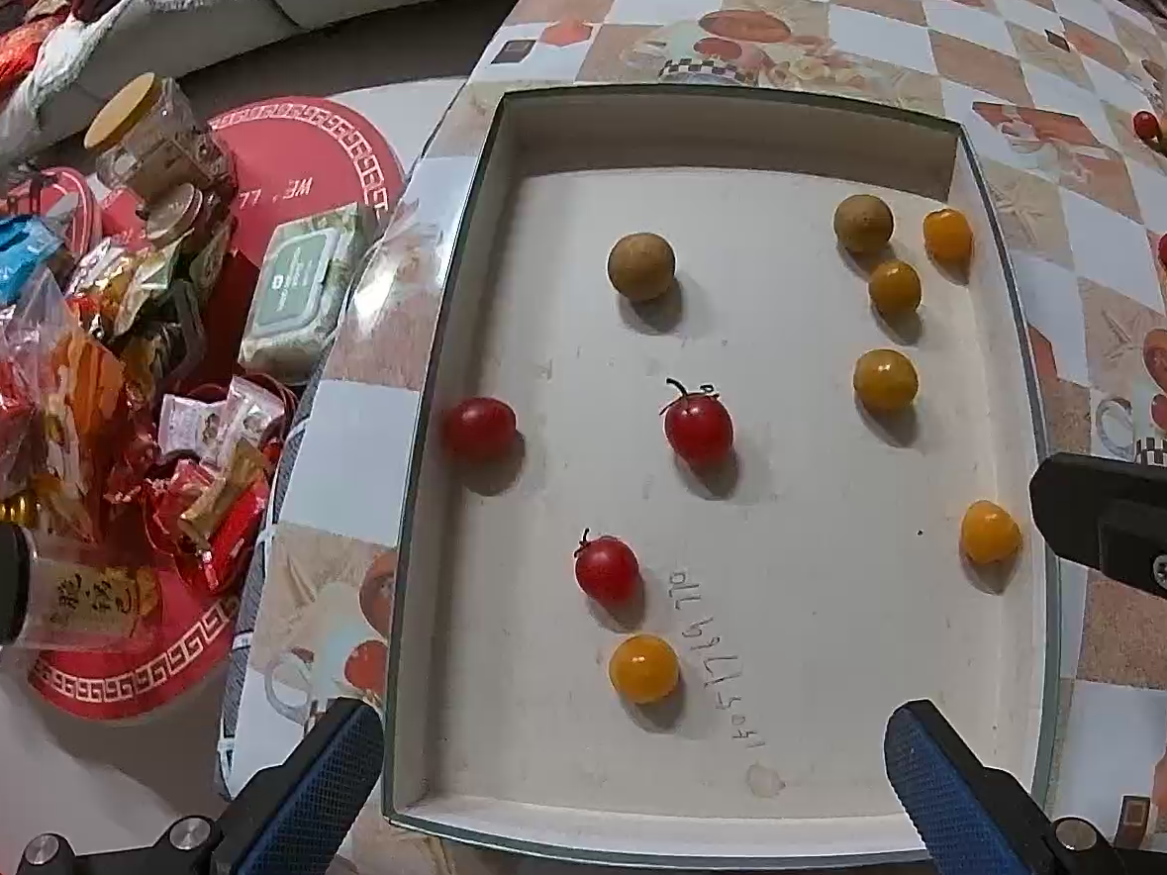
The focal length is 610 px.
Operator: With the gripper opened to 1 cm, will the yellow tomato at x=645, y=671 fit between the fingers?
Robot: nope
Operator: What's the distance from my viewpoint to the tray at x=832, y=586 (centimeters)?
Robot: 19.9 cm, roughly.
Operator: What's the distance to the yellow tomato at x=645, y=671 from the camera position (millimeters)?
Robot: It's roughly 182 mm from the lens.
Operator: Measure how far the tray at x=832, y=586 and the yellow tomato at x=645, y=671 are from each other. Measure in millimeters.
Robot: It comes to 70 mm.
